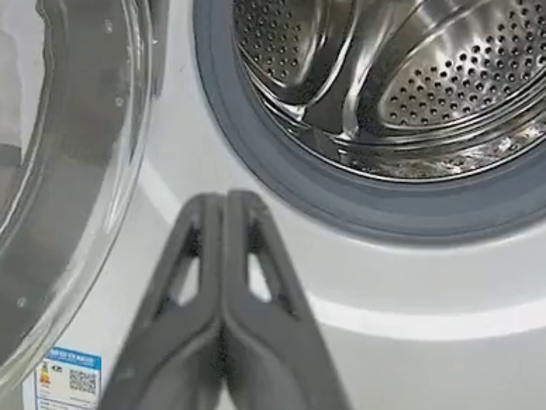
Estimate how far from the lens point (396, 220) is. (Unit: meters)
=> approx. 0.555 meters
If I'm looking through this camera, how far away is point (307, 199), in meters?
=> approx. 0.558 meters
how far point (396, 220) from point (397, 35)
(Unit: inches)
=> approx. 15.0 inches
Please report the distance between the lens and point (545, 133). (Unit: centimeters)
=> approx. 53.7 centimeters
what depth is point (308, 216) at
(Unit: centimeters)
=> approx. 56.4 centimeters
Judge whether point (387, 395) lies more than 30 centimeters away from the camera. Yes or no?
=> yes
